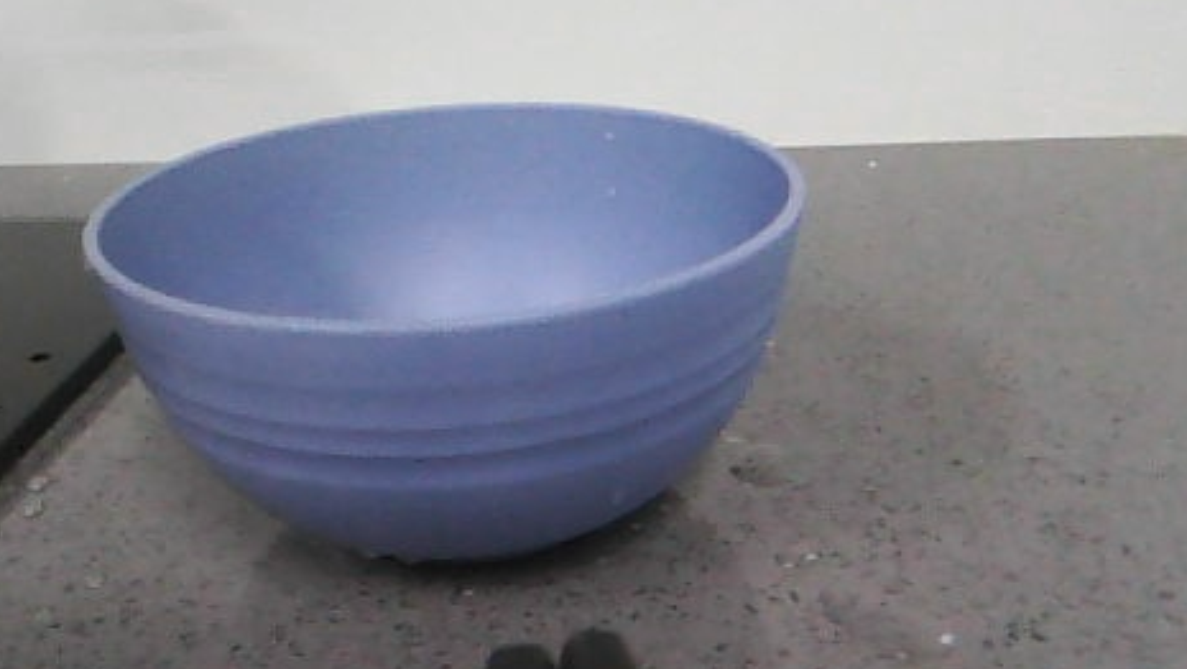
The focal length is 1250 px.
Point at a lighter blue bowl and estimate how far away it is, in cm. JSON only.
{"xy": [447, 330], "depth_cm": 20.3}
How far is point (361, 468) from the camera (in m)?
0.223
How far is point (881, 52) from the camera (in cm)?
54.6
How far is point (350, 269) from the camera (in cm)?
33.5
